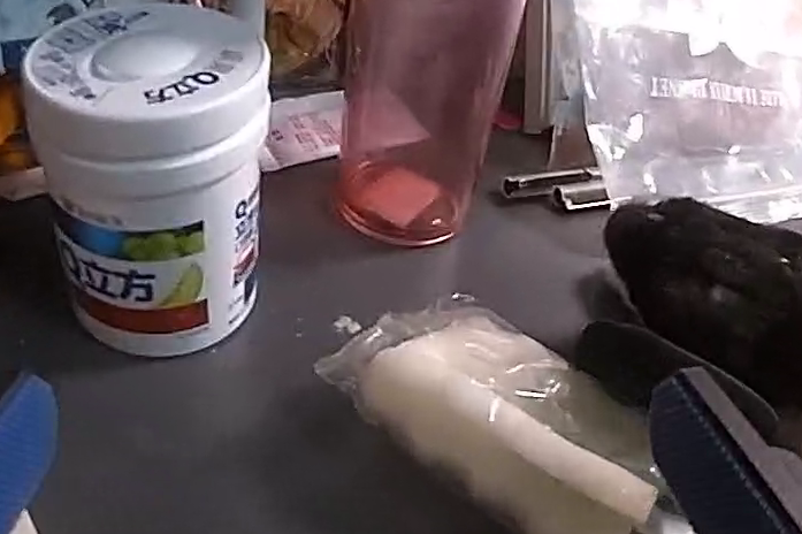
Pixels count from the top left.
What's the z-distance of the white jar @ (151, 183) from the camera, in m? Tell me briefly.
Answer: Maybe 0.178 m.
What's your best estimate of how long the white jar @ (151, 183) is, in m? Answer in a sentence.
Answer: I'd put the white jar @ (151, 183) at 0.113 m.
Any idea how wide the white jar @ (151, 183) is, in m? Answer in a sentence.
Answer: It's about 0.061 m across.
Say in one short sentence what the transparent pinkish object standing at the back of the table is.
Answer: It is a clear pink plastic cup.
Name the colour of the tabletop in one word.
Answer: Grey
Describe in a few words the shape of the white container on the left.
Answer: Upright cylinder
